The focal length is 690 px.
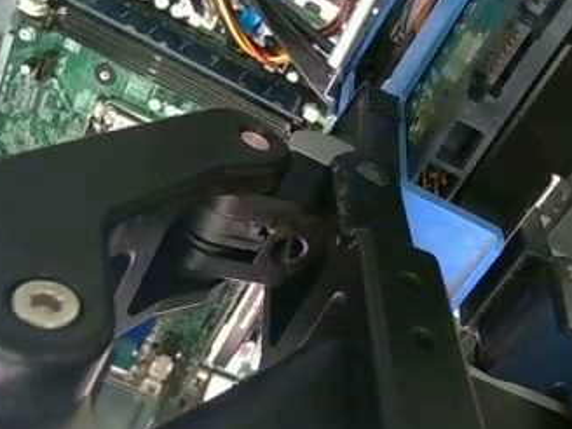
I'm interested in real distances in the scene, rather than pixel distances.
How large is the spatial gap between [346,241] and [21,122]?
1.163 ft

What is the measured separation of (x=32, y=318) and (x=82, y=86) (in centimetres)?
34.3

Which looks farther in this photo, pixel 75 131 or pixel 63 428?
pixel 75 131

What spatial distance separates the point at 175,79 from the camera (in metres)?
0.375

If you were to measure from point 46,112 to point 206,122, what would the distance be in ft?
1.051

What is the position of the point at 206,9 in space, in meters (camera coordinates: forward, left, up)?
(0.326, 0.036, 0.095)

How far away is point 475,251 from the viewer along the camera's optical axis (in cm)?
13.5

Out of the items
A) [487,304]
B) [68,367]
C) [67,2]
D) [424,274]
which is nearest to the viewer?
[68,367]

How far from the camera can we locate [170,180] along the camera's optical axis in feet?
0.320

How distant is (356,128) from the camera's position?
138mm

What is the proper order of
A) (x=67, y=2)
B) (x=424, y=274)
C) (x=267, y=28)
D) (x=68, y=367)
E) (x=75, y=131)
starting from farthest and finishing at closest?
(x=75, y=131) → (x=67, y=2) → (x=267, y=28) → (x=424, y=274) → (x=68, y=367)

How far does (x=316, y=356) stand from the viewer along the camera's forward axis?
8.5 cm

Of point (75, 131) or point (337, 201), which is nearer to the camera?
point (337, 201)

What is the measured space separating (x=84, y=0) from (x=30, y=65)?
5.4cm

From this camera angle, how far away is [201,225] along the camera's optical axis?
0.109 meters

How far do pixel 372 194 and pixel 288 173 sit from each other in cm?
1.5

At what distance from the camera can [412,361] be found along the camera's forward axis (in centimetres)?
7.8

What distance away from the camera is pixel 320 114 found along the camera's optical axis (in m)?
0.359

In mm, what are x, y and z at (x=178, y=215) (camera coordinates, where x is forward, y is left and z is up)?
(103, 15, 0)

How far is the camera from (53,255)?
78mm

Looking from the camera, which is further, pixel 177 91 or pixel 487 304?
pixel 177 91

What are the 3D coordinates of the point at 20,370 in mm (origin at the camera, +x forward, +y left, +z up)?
(68, 24, -14)

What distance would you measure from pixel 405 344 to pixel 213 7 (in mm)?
269
